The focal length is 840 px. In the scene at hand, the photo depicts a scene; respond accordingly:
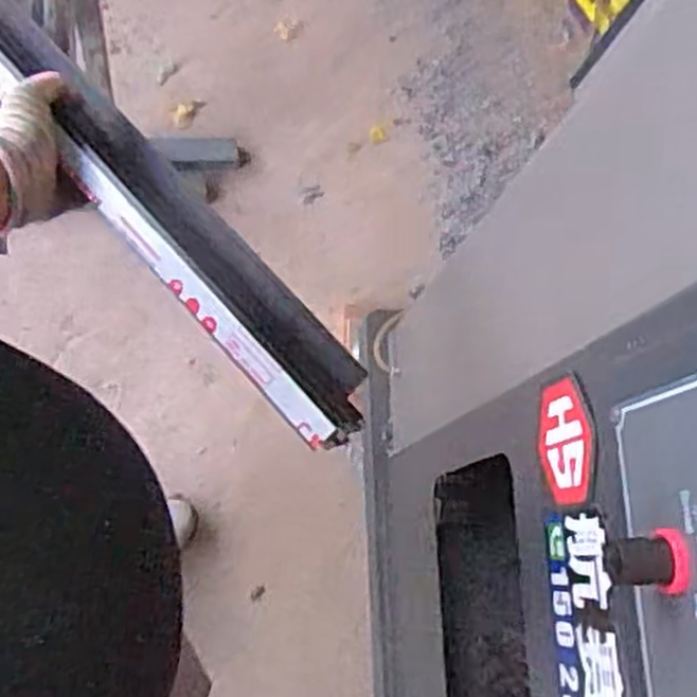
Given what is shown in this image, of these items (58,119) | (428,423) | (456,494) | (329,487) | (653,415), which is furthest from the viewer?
(329,487)

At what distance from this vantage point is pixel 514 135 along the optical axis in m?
1.79

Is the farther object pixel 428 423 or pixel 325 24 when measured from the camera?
pixel 325 24

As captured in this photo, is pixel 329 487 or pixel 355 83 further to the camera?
pixel 355 83

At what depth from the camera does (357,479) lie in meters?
1.55

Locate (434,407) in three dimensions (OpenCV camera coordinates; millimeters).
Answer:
(138, 94, 1356)

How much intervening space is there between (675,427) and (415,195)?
1.30m

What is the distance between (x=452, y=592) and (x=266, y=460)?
61.7 centimetres

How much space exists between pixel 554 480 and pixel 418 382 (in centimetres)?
67.4

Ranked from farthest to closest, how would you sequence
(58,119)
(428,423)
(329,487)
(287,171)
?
(287,171) → (329,487) → (428,423) → (58,119)

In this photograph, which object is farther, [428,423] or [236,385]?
[236,385]

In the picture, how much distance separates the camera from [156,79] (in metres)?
1.71

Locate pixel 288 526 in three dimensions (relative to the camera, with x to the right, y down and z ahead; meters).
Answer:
(-0.111, 0.328, 1.548)

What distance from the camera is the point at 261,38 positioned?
5.890ft

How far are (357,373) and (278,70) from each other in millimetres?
1321

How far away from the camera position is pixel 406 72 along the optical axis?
181.8 centimetres

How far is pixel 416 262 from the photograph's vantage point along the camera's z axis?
171.1 centimetres

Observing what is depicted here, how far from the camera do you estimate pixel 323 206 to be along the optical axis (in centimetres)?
171.7

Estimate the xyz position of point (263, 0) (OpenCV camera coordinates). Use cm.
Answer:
(-18.7, -76.2, 181.0)

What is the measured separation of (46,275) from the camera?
5.188ft

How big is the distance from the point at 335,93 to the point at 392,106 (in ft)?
0.42

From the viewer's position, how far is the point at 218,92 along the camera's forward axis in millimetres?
1752

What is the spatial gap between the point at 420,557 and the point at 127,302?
74.1cm
